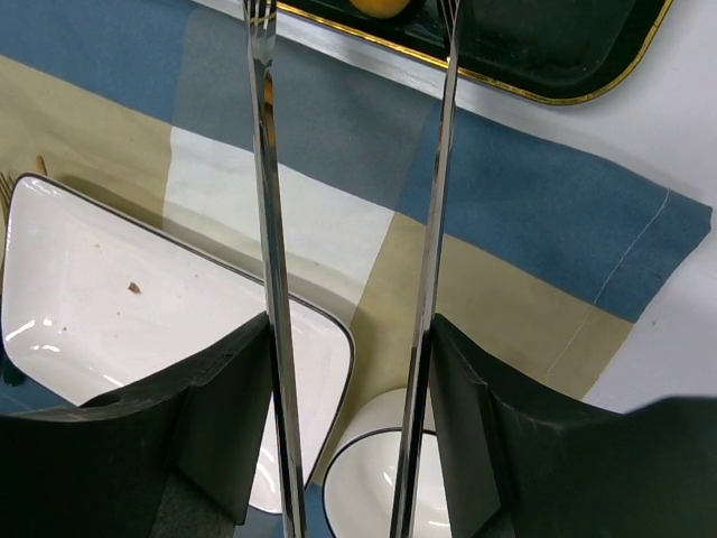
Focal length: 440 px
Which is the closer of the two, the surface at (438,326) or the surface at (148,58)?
It looks like the surface at (438,326) is nearer.
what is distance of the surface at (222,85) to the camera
About 23.6cm.
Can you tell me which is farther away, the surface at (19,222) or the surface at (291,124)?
Farther: the surface at (19,222)
